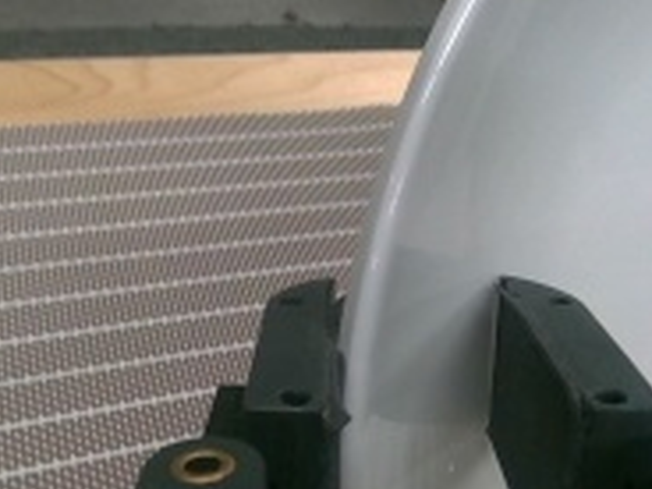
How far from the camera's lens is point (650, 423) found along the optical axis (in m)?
0.073

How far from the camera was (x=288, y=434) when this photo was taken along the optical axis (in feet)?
0.248

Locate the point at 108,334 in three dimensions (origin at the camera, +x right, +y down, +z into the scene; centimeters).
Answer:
(-5.9, 2.5, 20.8)

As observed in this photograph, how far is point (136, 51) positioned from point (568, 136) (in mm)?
1276

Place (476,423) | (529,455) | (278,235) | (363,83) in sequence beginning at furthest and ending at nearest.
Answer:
1. (363,83)
2. (278,235)
3. (476,423)
4. (529,455)

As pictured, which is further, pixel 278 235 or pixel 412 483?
pixel 278 235

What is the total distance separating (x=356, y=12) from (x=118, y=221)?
4.527ft

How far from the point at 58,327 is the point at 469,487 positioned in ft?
0.444

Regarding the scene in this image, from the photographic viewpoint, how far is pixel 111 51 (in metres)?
1.289

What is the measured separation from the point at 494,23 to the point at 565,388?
4.4cm

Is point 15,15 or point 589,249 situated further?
point 15,15

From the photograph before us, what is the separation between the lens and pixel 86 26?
1.326 metres

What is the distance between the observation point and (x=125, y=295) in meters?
0.218

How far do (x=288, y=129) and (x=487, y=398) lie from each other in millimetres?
192

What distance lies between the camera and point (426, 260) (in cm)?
9.6

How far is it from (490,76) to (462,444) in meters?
0.050

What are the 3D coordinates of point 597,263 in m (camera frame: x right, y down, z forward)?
(0.045, 0.003, 0.128)

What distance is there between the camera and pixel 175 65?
11.78 inches

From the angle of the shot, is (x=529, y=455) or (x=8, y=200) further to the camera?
(x=8, y=200)

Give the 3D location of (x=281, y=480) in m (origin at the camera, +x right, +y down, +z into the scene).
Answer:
(-0.004, 0.024, 0.076)

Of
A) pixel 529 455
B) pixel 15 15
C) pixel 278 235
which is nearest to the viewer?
pixel 529 455

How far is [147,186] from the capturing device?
251 mm

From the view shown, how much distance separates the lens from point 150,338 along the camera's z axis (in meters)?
0.210
